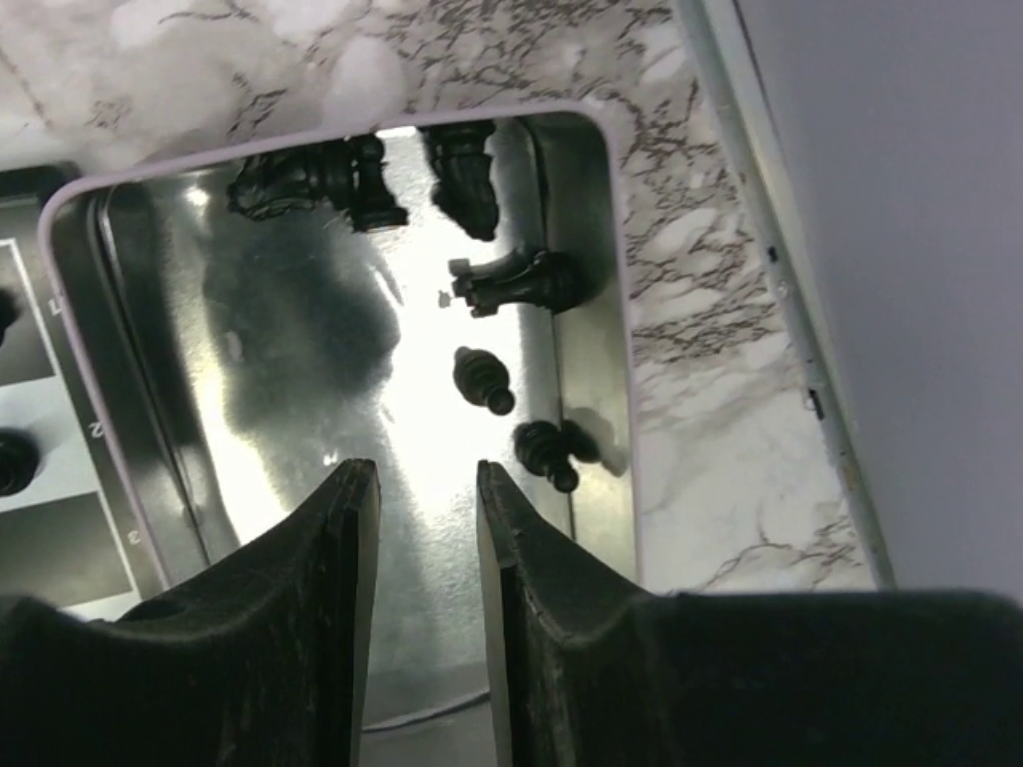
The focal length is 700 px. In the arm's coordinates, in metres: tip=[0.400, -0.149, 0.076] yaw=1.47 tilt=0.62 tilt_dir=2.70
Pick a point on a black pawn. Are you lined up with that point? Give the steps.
Black pawn: at (0, 459)
Where the gripper would land if lowered vertically: (387, 397)
Offset right in the picture ≈ -0.095 m
Offset up in the picture ≈ -0.002 m
Picture right, in the arm's axes = (cos(yaw), sin(yaw)) = (cos(1.47), sin(1.47)) = (0.101, 0.995)
Picture up, in the arm's axes = (-sin(yaw), cos(yaw)) = (-0.995, 0.101)
Move = offset right × picture right + offset up × picture up = -0.095 × (0.101, 0.995) + (-0.002) × (-0.995, 0.101) = (-0.008, -0.095) m
Goal = tip + move = (0.400, -0.149) + (-0.008, -0.095) = (0.392, -0.244) m
Length of the move = √((-0.008)² + (-0.095)²) = 0.095 m
Lined up (within 0.02 m)? 0.095 ≥ 0.02, so no
